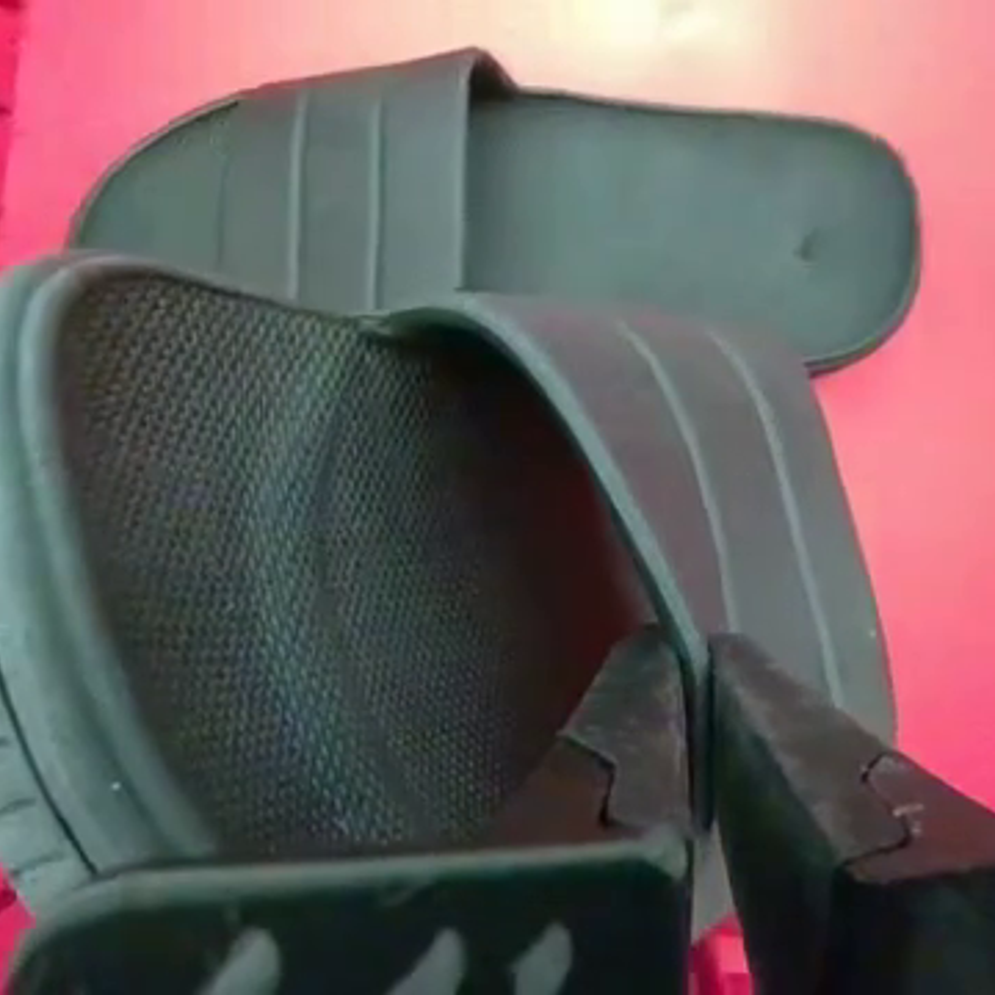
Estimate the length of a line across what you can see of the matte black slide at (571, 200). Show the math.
Real size ≈ 22.0 cm
Edge pixels: (139, 147), (918, 243)
Apparent size = sqrt((918 - 139)^2 + (243 - 147)^2) = 785 px
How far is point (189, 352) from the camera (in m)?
0.11
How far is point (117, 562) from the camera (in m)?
0.10
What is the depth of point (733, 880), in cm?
8.8
